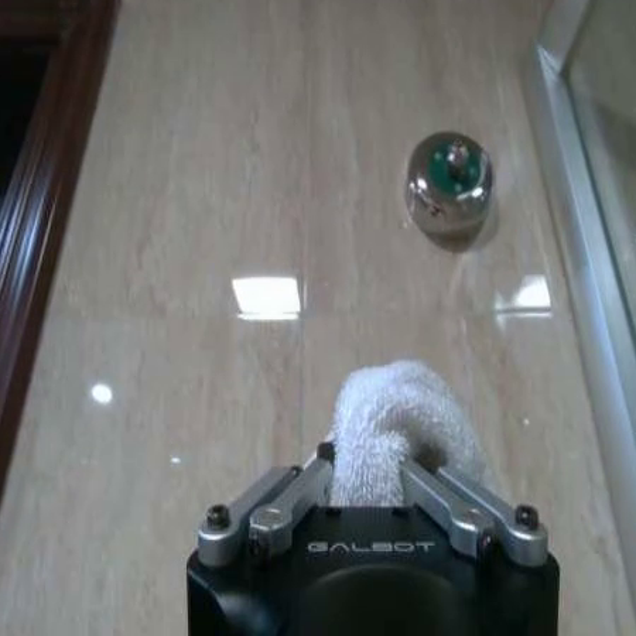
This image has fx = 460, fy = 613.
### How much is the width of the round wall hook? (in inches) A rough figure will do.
about 3 inches

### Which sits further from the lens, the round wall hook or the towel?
the round wall hook

